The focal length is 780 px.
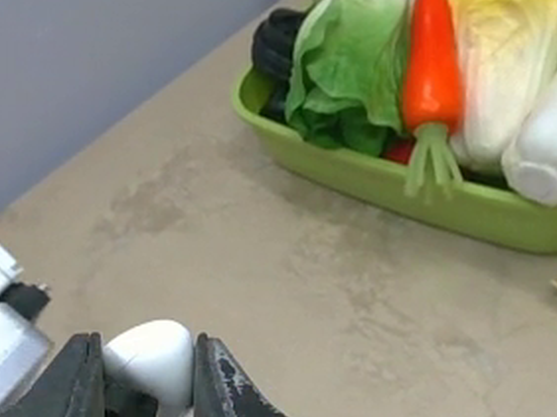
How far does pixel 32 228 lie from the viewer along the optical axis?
76.8cm

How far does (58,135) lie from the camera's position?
850mm

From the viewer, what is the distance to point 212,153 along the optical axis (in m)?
0.789

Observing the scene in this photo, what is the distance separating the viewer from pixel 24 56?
0.787 m

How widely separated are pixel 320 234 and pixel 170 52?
357mm

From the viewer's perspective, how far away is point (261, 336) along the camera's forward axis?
613mm

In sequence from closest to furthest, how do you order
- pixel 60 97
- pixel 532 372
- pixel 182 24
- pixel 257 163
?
pixel 532 372 → pixel 257 163 → pixel 60 97 → pixel 182 24

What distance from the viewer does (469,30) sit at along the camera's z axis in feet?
1.963

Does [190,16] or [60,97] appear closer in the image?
[60,97]

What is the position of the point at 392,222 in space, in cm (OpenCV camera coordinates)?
(9.2, 1.2, 67.2)

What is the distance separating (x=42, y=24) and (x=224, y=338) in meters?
0.393

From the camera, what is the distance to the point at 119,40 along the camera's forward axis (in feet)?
2.832

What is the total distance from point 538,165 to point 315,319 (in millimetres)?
202

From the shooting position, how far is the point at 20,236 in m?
0.761

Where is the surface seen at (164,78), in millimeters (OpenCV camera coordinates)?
(-137, -155, 930)

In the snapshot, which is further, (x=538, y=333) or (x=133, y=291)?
(x=133, y=291)

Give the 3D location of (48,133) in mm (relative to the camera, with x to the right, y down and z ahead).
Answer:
(-254, -84, 840)

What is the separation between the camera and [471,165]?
1.933 feet

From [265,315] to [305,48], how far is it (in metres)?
0.209

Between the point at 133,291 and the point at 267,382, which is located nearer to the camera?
the point at 267,382

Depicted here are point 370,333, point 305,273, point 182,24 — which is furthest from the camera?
point 182,24

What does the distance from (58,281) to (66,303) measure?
3.1 centimetres

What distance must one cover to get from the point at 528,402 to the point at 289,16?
38.3 centimetres
